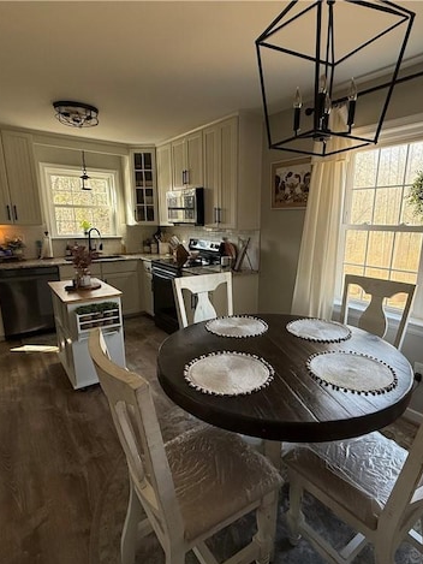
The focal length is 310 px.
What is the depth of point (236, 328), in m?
1.841
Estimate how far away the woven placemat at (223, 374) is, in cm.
130.9
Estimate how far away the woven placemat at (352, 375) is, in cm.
133.2
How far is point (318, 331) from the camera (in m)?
1.825
